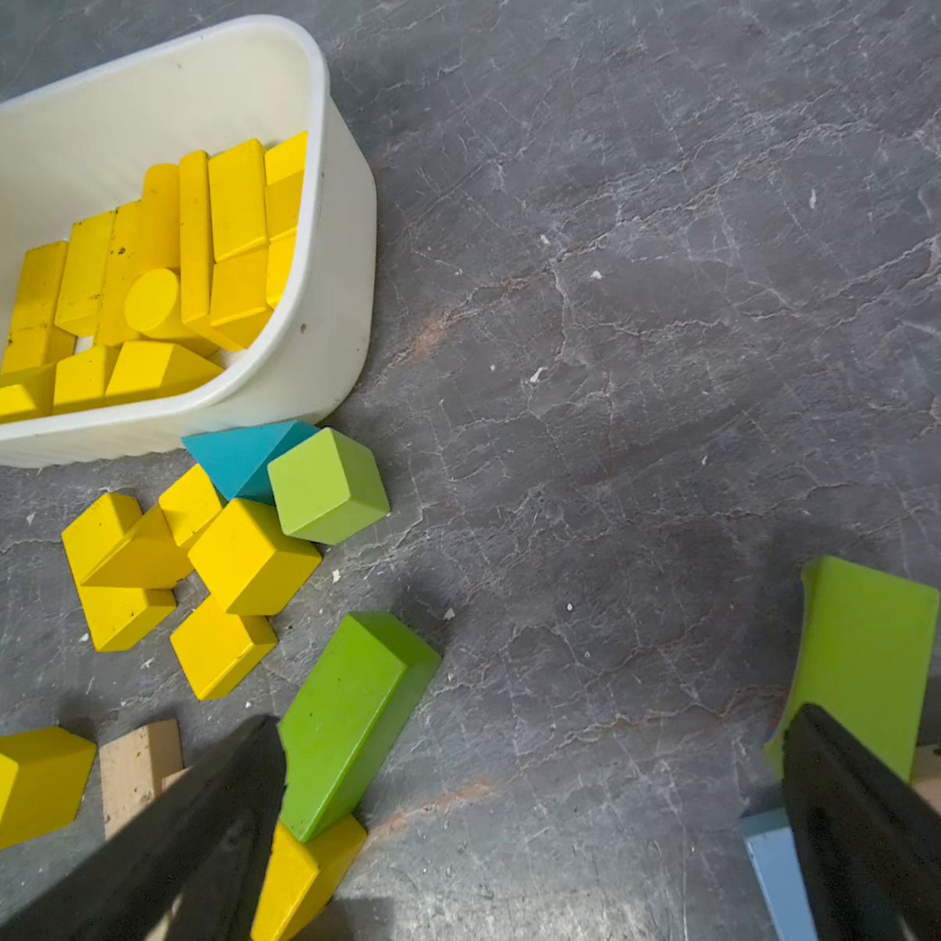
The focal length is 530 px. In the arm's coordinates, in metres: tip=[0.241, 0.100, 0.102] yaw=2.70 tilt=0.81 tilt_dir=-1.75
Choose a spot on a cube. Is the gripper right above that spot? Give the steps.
Cube: at (23, 775)
Going straight down, the gripper lands at: (601, 701)
Gap right in the image ≈ -0.219 m
Gap up in the image ≈ -0.030 m
Image right, in the arm's axes = (cos(yaw), sin(yaw)) = (cos(2.70), sin(2.70)) = (-0.904, 0.427)
Image up, in the arm's axes = (-sin(yaw), cos(yaw)) = (-0.427, -0.904)
Move = gap right × image right + gap up × image up = -0.219 × (-0.904, 0.427) + (-0.030) × (-0.427, -0.904) = (0.211, -0.066) m
New position = tip + move = (0.241, 0.100) + (0.211, -0.066) = (0.452, 0.034) m
Distance to move = √(0.211² + (-0.066)²) = 0.221 m
Lined up (within 0.02 m)? 0.221 ≥ 0.02, so no
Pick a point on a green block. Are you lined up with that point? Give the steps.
Green block: at (870, 612)
Going straight down, the gripper lands at: (601, 701)
Gap right in the image ≈ 0.078 m
Gap up in the image ≈ 0.026 m
Image right, in the arm's axes = (cos(yaw), sin(yaw)) = (cos(2.70), sin(2.70)) = (-0.904, 0.427)
Image up, in the arm's axes = (-sin(yaw), cos(yaw)) = (-0.427, -0.904)
Move = gap right × image right + gap up × image up = 0.078 × (-0.904, 0.427) + 0.026 × (-0.427, -0.904) = (-0.082, 0.010) m
New position = tip + move = (0.241, 0.100) + (-0.082, 0.010) = (0.159, 0.110) m
Distance to move = √((-0.082)² + 0.010²) = 0.083 m
Lined up (within 0.02 m)? 0.083 ≥ 0.02, so no
